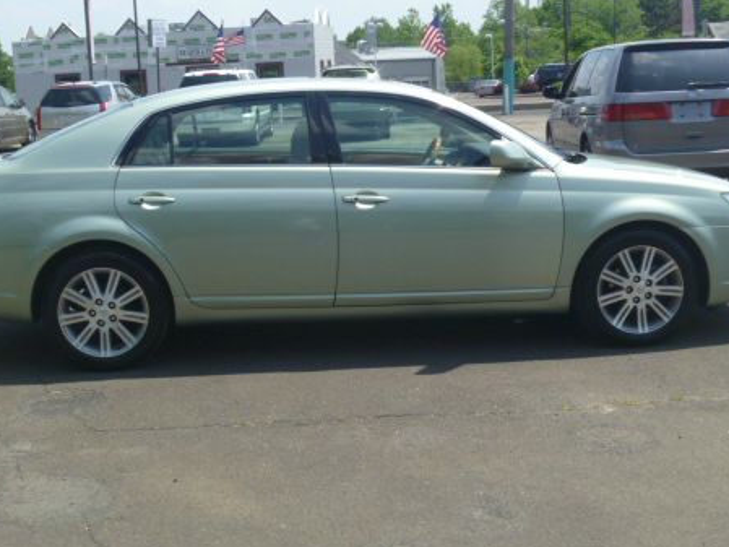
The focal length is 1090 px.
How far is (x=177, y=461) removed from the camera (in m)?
4.78

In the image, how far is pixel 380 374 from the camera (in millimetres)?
5960

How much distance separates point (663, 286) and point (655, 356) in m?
0.43

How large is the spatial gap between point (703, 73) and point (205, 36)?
57.7 meters

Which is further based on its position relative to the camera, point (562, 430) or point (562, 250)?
point (562, 250)

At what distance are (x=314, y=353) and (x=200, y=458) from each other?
1.71m

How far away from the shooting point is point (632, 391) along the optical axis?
18.3ft

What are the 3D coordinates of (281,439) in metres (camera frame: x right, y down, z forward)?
(-0.38, 0.76, 5.03)

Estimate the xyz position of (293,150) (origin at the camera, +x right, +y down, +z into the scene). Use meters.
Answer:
(-0.41, -0.70, 6.18)

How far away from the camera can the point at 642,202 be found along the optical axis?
6247 mm

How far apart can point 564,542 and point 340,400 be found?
6.08ft

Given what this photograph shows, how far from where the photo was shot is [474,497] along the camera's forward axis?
4331 mm

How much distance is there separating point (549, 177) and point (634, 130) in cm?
513

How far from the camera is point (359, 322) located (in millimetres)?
7076

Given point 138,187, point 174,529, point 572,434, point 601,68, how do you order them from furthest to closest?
point 601,68, point 138,187, point 572,434, point 174,529

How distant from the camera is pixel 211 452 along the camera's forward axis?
4.89m

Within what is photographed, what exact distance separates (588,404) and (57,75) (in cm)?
6643

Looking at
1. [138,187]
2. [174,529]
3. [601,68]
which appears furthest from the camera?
[601,68]

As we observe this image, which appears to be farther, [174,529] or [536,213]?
[536,213]

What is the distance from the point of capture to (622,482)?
4.44 meters

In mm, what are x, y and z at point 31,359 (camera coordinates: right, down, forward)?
(-1993, 516, 6468)

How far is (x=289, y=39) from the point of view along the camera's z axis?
64730 mm

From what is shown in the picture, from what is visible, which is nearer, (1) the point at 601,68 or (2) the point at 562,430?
(2) the point at 562,430
